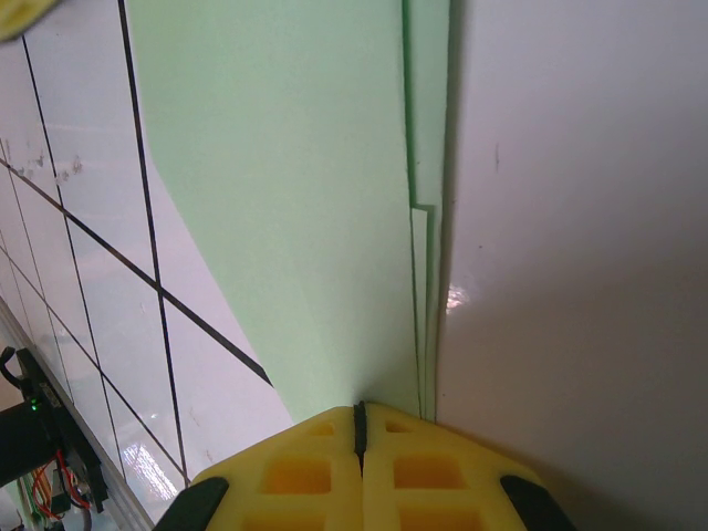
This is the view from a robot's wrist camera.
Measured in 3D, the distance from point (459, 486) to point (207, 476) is 0.038 metres.
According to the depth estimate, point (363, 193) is 0.077 metres from the camera.
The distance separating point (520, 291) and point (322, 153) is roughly 0.043 metres.
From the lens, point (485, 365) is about 0.071 metres away.
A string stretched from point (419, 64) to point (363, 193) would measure 0.023 metres.
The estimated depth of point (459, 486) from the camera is 0.066 metres.
